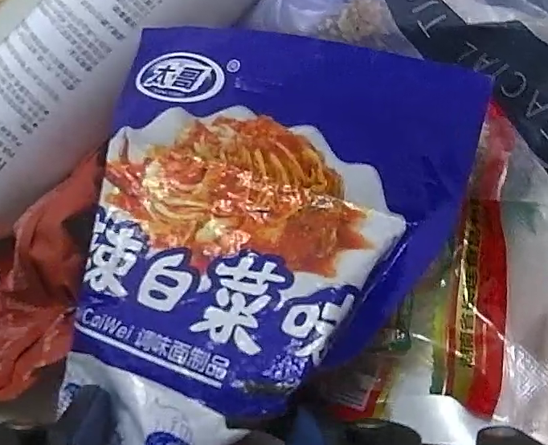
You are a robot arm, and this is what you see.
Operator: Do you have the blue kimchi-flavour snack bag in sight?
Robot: Yes
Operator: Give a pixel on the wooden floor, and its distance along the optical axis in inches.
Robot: I can't tell, because I don't see any wooden floor.
